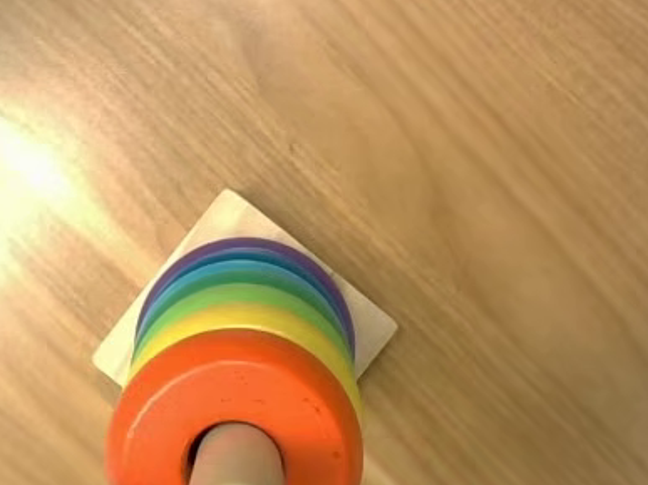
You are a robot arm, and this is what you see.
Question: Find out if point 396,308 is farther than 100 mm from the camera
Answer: yes

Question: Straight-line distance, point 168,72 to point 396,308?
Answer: Roughly 130 mm in a straight line.

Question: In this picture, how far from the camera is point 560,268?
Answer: Close to 277 mm.

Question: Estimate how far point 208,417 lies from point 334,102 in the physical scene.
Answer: That's roughly 178 mm.

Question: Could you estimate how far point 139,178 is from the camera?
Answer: That's 255 mm.

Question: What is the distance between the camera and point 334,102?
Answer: I'd estimate 266 mm.

